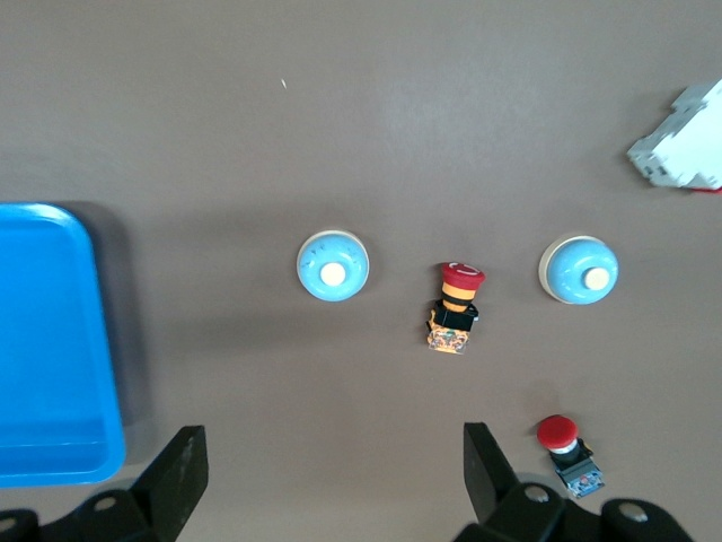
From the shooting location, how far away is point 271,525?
0.463 meters

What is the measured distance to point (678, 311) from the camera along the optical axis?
41.8 centimetres

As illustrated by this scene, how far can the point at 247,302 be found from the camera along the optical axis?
1.327ft

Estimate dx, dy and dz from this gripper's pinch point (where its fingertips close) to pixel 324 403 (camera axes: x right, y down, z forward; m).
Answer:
(-0.028, 0.069, 0.267)

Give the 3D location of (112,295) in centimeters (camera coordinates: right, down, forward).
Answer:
(-23.1, 2.1, 39.9)

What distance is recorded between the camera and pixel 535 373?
16.91 inches

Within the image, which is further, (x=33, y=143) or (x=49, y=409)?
(x=49, y=409)

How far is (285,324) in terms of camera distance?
1.347ft

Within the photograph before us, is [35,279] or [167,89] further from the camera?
[35,279]

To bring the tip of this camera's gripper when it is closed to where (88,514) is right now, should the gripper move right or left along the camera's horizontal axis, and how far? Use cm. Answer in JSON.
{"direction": "left", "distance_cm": 5.2}

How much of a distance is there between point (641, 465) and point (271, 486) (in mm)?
390

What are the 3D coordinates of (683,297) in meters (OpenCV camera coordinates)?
(0.307, 0.024, 0.415)

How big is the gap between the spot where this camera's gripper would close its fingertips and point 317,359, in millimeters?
259

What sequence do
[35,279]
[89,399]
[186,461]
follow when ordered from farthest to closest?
[89,399] → [35,279] → [186,461]

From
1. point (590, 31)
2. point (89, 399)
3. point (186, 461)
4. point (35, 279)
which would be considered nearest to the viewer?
point (186, 461)

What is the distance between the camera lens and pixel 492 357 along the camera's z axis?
16.71 inches

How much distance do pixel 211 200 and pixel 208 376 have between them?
16.9 centimetres

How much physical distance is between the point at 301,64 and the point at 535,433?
414 mm

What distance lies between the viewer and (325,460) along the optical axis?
0.446 meters

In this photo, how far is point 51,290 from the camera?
0.393 meters

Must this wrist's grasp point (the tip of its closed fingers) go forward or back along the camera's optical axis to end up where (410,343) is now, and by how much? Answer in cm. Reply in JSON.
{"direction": "forward", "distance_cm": 25.5}

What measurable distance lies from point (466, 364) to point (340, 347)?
0.124 metres

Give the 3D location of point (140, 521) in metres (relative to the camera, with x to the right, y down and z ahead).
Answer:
(-0.049, 0.055, 0.096)

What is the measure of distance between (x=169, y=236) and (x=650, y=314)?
457 millimetres

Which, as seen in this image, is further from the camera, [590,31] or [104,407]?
[104,407]

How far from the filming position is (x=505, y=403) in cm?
43.7

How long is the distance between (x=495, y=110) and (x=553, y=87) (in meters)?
0.052
